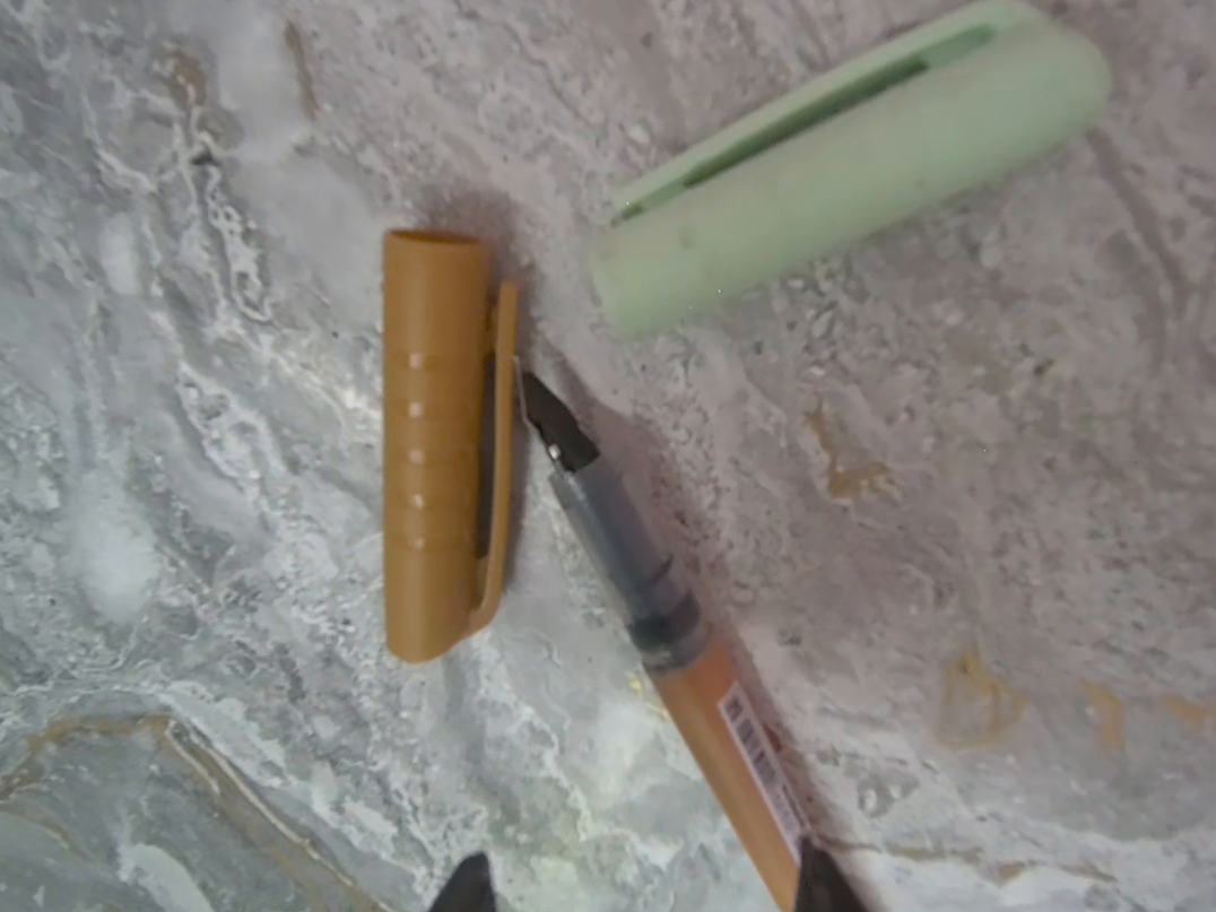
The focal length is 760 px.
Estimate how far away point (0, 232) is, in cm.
11.0
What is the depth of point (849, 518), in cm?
10.9
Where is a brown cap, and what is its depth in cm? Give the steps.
Position in the image: (448, 330)
Edges: (450, 233), (450, 648)
Size in the image = 648 - 233 = 415 px
Actual size ≈ 5.6 cm
Depth = focal length · actual size / size in the image = 760 · 5.6 / 415 = 10.3 cm
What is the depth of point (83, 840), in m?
0.150
